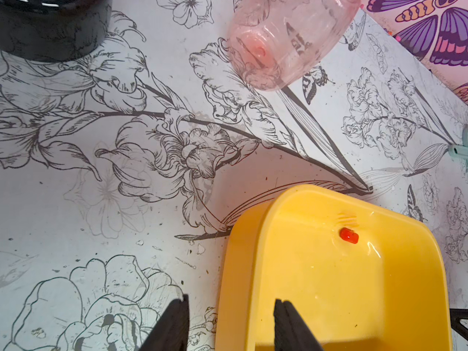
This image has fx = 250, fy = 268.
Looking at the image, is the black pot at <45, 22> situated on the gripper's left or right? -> left
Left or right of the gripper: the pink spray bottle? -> right
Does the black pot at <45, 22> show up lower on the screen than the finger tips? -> no
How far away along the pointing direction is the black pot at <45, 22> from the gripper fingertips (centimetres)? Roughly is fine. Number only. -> 10
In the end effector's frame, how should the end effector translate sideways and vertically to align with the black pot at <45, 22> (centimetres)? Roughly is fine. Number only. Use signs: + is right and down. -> [-11, -10]
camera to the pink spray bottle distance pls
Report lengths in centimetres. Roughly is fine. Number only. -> 19
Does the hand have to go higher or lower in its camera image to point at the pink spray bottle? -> up
